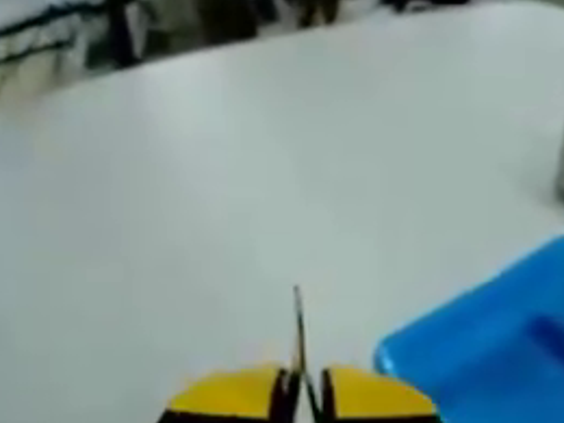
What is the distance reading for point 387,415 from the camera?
0.083 meters

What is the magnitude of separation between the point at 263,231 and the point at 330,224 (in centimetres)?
4.5

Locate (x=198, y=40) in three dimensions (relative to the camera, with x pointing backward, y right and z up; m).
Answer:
(-2.632, -0.519, 1.032)

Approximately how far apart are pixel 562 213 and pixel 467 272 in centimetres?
10.1

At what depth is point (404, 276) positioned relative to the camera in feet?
0.862

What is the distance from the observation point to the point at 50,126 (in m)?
0.479

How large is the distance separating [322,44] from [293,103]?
8.61 inches

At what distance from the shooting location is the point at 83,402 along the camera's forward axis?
0.670ft

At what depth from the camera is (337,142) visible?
398mm

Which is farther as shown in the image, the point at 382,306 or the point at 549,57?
the point at 549,57

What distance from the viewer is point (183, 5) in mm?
2650

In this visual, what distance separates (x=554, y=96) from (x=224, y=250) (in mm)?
405

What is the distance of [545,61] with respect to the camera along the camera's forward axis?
537 millimetres

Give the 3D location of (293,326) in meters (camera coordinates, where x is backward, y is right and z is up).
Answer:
(-0.241, 0.006, -0.062)

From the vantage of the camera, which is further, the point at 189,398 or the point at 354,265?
the point at 354,265

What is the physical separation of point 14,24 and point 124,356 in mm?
560

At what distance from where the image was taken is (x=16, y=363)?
22.1 centimetres

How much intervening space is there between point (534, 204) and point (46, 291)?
34.1 cm

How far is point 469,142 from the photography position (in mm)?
380

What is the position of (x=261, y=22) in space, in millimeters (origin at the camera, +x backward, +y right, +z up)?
(-2214, -111, 962)

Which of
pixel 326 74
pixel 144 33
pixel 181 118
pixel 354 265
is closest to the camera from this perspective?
pixel 354 265

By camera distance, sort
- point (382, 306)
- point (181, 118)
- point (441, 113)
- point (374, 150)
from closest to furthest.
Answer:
point (382, 306) < point (374, 150) < point (441, 113) < point (181, 118)

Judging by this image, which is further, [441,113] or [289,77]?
[289,77]
